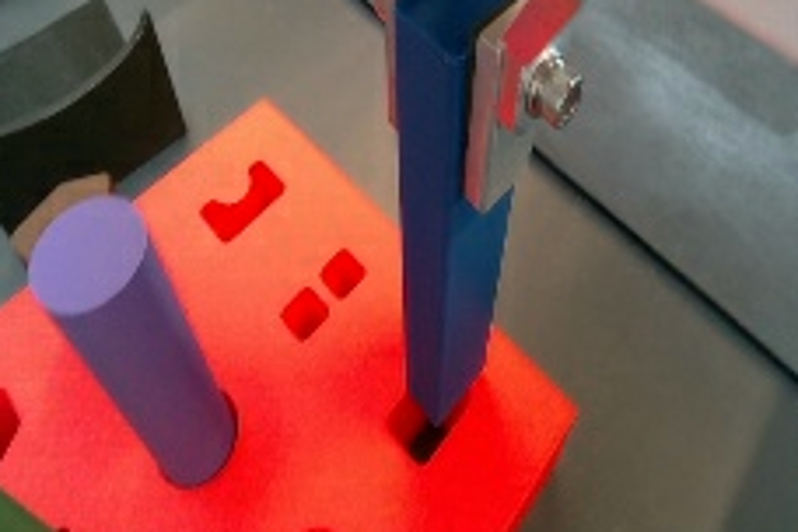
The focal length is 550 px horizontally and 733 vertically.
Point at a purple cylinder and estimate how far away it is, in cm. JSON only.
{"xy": [99, 274], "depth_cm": 15.3}
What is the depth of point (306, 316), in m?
0.28
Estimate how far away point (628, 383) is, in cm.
30.5
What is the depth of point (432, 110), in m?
0.13
